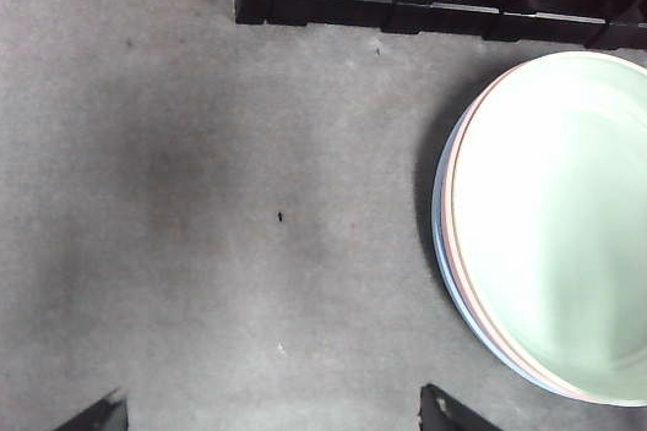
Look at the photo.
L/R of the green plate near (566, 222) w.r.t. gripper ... right
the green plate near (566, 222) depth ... 34.2 cm
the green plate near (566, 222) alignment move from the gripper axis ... right by 17.7 cm and down by 2.1 cm
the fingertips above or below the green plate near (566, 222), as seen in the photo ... below
